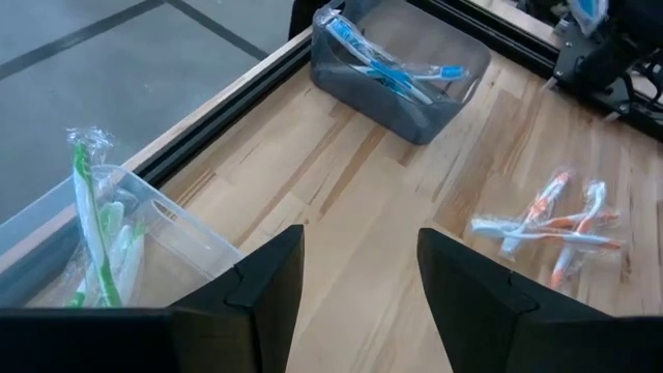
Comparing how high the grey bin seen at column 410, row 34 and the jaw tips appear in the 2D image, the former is higher.
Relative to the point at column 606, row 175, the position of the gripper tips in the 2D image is lower.
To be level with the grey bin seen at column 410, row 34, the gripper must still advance 0.42 metres.
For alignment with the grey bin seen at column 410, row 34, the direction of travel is right.
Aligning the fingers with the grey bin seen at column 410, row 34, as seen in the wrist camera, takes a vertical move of 0.10 metres up.
